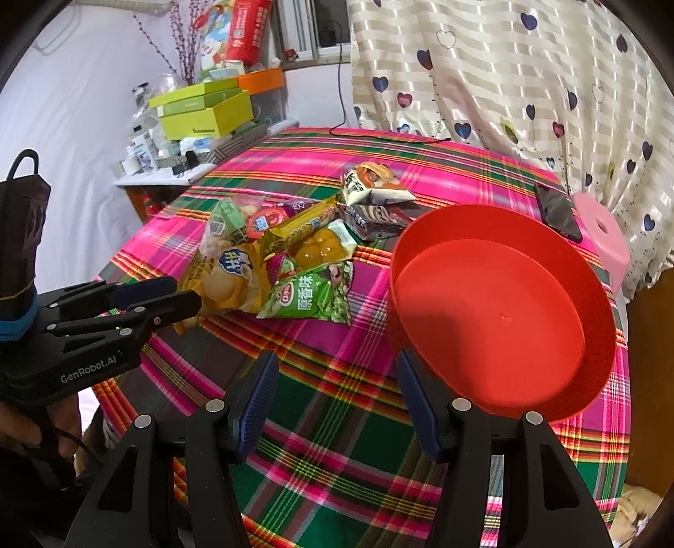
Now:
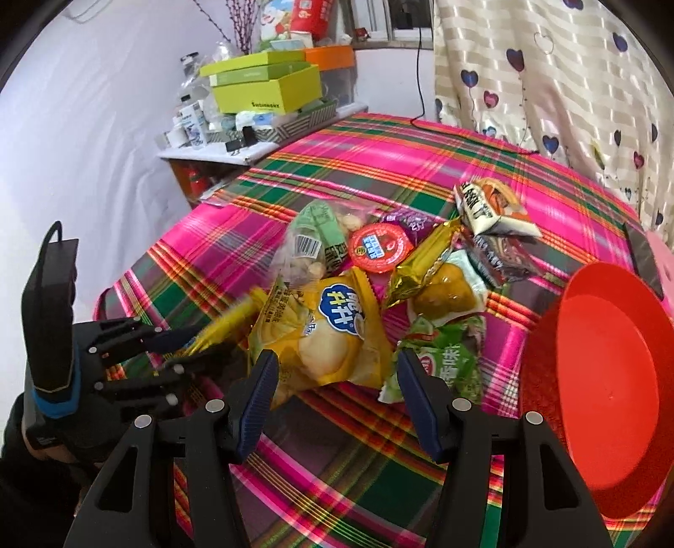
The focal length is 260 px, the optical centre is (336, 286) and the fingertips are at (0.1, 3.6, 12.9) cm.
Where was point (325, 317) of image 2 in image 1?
[221, 265]
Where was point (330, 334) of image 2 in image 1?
[221, 274]
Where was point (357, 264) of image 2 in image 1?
[251, 237]
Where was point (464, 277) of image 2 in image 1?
[337, 237]
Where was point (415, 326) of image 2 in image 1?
[283, 267]
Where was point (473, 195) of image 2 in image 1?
[350, 177]
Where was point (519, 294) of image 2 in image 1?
[390, 245]
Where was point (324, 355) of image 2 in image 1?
[218, 288]
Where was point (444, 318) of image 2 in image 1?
[317, 266]
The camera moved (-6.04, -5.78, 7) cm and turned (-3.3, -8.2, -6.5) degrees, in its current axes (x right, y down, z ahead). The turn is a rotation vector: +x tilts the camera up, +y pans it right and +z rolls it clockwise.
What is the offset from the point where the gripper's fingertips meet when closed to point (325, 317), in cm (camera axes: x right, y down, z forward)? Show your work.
Same point in image 1: (221, 265)
Lens distortion: small
With the camera's turn undone = (221, 265) rotated by (3.3, 8.2, 6.5) degrees = (266, 241)
Shift in y = 241 − 317 = -76 px
Pixels from centre = 241 − 286 = -45 px
Depth = (focal length × move down − pixels from centre × move ahead) ÷ shift = (260 × (-5.78) − (-45) × 7) ÷ (-76) = (-1502.8 − (-315)) ÷ (-76) = -1187.8 ÷ (-76) = 15.6 cm
Right of the camera = (x − centre x) × depth ÷ focal length = (325 − 336) × 15.6 ÷ 260 = -0.7 cm
Down from the camera = (y − centre y) × depth ÷ focal length = (317 − 286) × 15.6 ÷ 260 = 1.9 cm
From the fingertips = (right, down, depth) − fingertips = (-0.7, 1.9, 15.6) − (0.1, 3.6, 12.9) = (-0.8, -1.7, 2.7) cm
If I closed now, would that point be between the fingertips? no
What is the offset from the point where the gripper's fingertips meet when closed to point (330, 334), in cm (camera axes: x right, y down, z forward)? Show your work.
Same point in image 1: (221, 274)
Lens distortion: small
With the camera's turn undone = (221, 274) rotated by (3.3, 8.2, 6.5) degrees = (265, 250)
Shift in y = 250 − 334 = -84 px
Pixels from centre = 250 − 286 = -36 px
Depth = (focal length × move down − pixels from centre × move ahead) ÷ shift = (260 × (-5.78) − (-36) × 7) ÷ (-84) = (-1502.8 − (-252)) ÷ (-84) = -1250.8 ÷ (-84) = 14.9 cm
Right of the camera = (x − centre x) × depth ÷ focal length = (330 − 336) × 14.9 ÷ 260 = -0.3 cm
Down from the camera = (y − centre y) × depth ÷ focal length = (334 − 286) × 14.9 ÷ 260 = 2.8 cm
From the fingertips = (right, down, depth) − fingertips = (-0.3, 2.8, 14.9) − (0.1, 3.6, 12.9) = (-0.4, -0.8, 2.0) cm
If I closed now, would that point be between the fingertips? no
